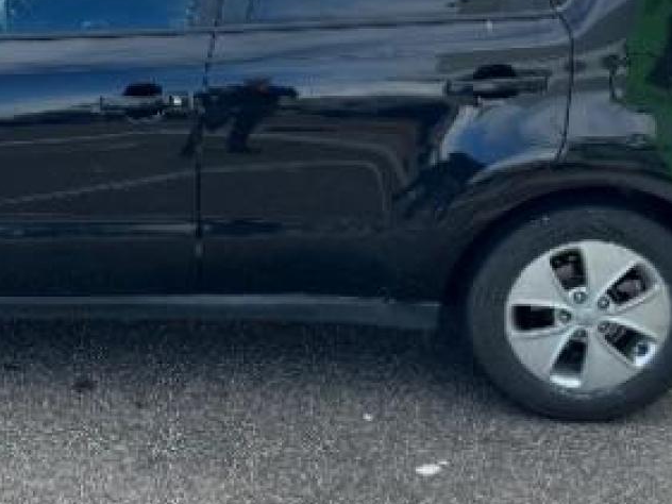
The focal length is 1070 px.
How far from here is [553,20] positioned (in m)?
3.31

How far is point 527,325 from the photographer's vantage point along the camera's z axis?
3.52 meters

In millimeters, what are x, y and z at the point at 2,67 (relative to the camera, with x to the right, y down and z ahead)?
(-1023, -567, 3166)

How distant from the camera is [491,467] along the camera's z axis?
3.29 m

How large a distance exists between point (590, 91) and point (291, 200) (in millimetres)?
945

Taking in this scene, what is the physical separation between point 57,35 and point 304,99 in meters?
0.79

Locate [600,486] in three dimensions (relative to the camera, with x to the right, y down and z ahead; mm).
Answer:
(730, 655, 3238)

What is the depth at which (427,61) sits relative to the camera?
3262mm

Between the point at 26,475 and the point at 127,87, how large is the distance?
1192 mm

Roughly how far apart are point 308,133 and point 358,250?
41 cm

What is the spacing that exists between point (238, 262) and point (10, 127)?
2.74ft

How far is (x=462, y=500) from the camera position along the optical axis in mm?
3120

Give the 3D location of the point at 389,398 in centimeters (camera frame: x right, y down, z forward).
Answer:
(17, 48, 367)

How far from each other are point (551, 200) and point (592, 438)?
74cm

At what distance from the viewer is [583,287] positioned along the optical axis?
3.48 meters

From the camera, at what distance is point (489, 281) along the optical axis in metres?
3.47

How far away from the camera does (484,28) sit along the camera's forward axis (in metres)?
3.30

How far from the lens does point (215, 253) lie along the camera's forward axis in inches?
133
